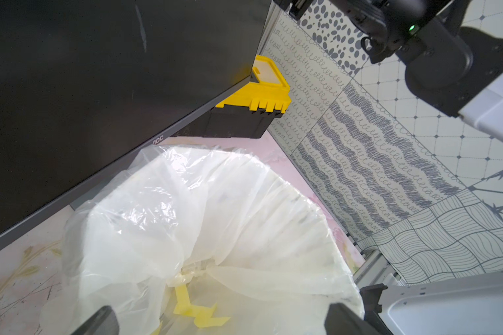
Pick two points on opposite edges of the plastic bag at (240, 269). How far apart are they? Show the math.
Real span ≈ 22.8 cm
Edges: (62, 269), (348, 269)
Apparent span = 348 - 62 = 286 px
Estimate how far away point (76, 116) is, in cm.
19.1
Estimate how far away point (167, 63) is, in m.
0.261
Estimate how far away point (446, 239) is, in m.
0.555
